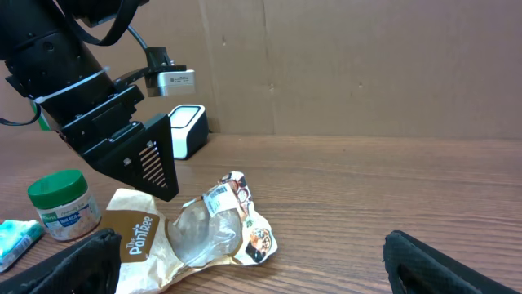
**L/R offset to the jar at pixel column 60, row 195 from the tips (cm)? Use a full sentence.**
Lining my fingers up with the jar at pixel column 60, row 195 takes a sideways move of 26.8 centimeters left.

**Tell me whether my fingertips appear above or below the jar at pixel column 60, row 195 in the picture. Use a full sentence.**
In the picture, the fingertips are below the jar at pixel column 60, row 195.

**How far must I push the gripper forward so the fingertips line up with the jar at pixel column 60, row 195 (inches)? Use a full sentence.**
Only counting the approach direction, the jar at pixel column 60, row 195 is forward of the fingertip plane by 8.7 inches.

